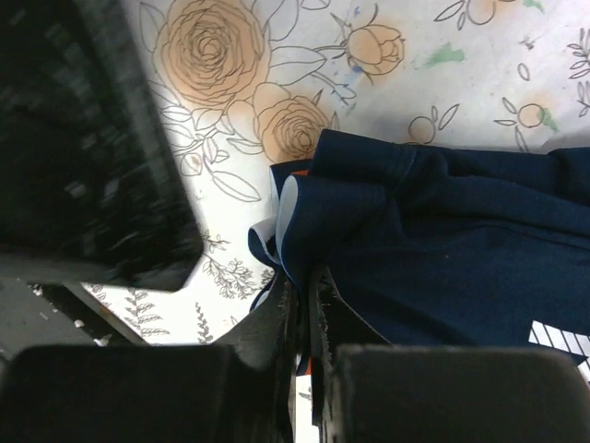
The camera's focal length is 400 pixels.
The surface at column 394, row 25 nearer to the lens than the surface at column 199, row 269?
A: No
B: Yes
B
Give the 3D distance separating the surface at column 225, row 181 and the surface at column 489, row 26.
A: 106 mm
B: 155 mm
A
Give an estimate of the distance between the surface at column 233, row 246 and the surface at column 348, row 220.
A: 100 mm
B: 338 mm
C: 54 mm
D: 184 mm
C
Compute the depth of the surface at column 348, row 220 in camera coordinates.
A: 131 mm
B: 237 mm
A
Where along the depth axis is the surface at column 233, row 246, counting from the camera?
A: 266 mm
B: 711 mm
C: 163 mm
D: 435 mm
C
Which is more close to camera, the surface at column 225, row 181 or the surface at column 76, row 141?
A: the surface at column 225, row 181
B: the surface at column 76, row 141
B
Estimate the real-world distance between the surface at column 76, row 141 and the surface at column 199, row 269.
A: 197 mm
B: 72 mm
C: 44 mm
D: 119 mm
D
